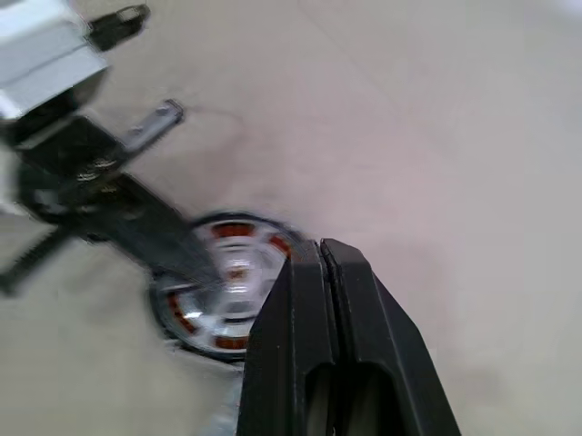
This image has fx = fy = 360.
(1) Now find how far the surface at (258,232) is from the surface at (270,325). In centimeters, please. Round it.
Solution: 14
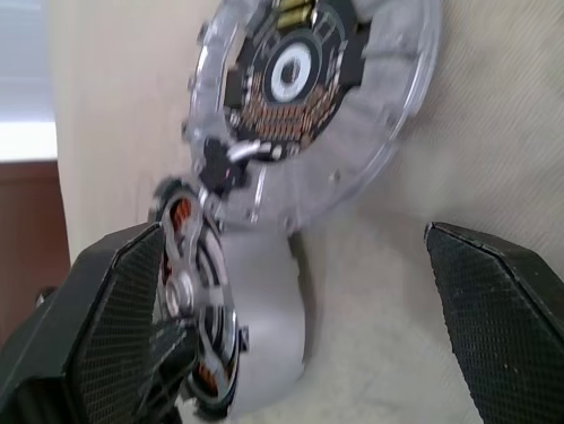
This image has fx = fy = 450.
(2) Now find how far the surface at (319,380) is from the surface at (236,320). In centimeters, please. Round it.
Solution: 4
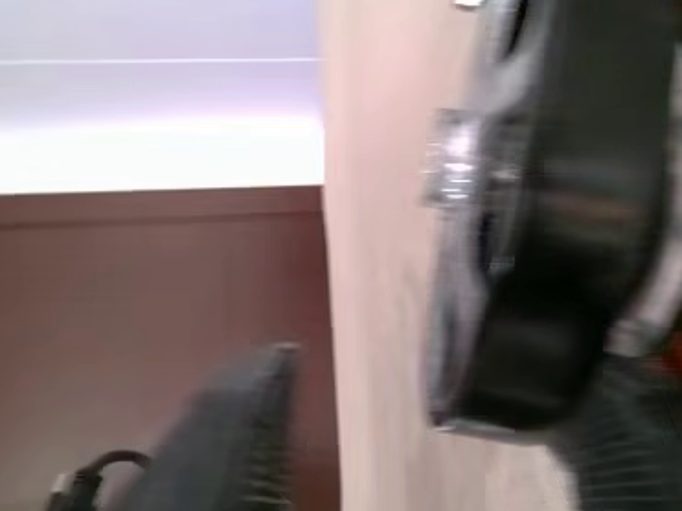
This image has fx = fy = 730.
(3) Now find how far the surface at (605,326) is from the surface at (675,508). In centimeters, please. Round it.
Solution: 2
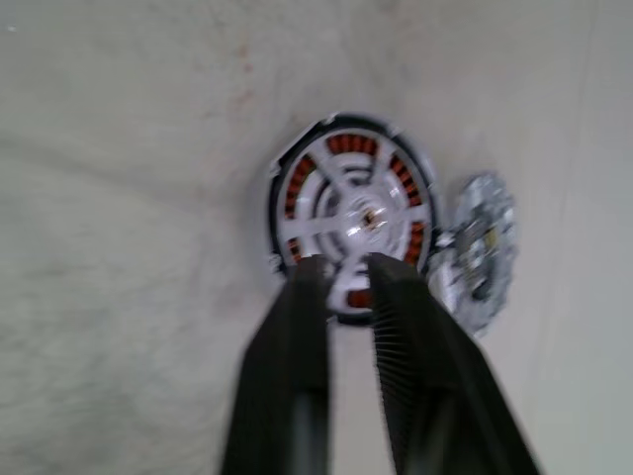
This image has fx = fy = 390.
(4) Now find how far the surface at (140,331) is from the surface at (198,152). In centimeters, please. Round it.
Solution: 7
